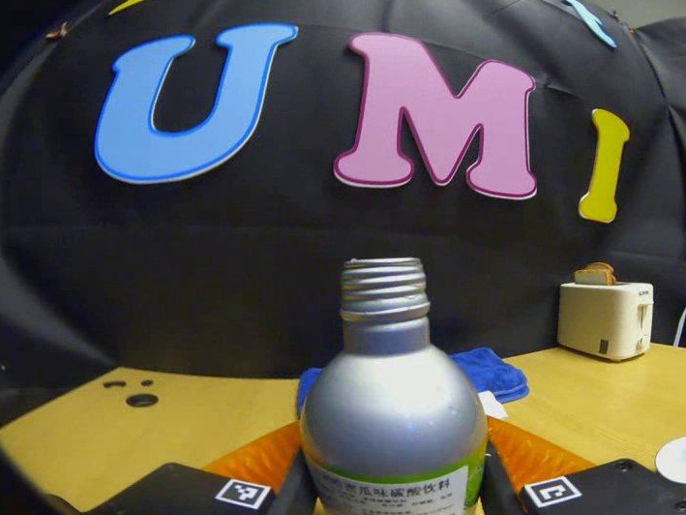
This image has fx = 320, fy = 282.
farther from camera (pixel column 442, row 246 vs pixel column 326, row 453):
Pixel column 442, row 246.
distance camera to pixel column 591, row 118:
441 millimetres.
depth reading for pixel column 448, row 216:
452 millimetres.
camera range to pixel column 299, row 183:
414 millimetres.
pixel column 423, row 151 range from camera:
418 millimetres.
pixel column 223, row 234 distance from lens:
416 millimetres.
